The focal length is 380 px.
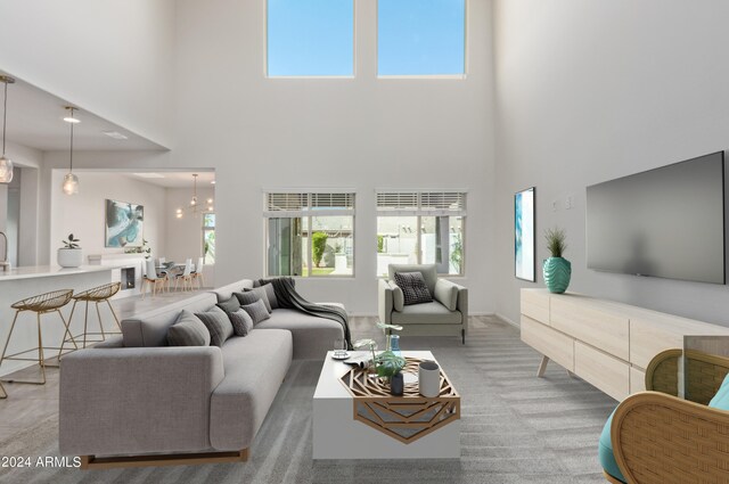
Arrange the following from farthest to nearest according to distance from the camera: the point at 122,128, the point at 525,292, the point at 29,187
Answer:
the point at 29,187 > the point at 122,128 > the point at 525,292

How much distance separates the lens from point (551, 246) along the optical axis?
3854 millimetres

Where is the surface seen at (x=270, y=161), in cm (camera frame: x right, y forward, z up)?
(-167, 677, 143)

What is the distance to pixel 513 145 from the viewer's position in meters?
5.98

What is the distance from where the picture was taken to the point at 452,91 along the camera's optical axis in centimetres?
680

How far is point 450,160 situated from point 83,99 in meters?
5.36

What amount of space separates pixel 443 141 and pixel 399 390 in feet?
17.4

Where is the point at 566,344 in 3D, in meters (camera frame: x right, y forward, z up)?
(1.73, 3.27, -0.88)

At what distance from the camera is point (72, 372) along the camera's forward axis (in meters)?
2.15

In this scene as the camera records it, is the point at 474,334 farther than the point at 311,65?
No

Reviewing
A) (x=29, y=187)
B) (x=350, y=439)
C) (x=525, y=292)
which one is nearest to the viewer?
(x=350, y=439)

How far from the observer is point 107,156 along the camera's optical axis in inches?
265

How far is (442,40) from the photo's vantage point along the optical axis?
7047 millimetres

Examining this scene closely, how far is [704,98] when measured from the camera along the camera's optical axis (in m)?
2.63

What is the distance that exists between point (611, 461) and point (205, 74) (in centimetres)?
749

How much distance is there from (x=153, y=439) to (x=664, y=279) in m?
3.73

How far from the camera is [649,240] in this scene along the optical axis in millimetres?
3000

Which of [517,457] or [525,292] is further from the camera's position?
[525,292]

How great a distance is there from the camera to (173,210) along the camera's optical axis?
1169cm

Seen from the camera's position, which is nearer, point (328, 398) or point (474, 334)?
point (328, 398)

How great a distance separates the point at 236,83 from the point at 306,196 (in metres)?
2.34

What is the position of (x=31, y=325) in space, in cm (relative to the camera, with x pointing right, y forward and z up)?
(-362, 415, -90)

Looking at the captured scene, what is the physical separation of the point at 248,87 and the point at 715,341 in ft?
22.9
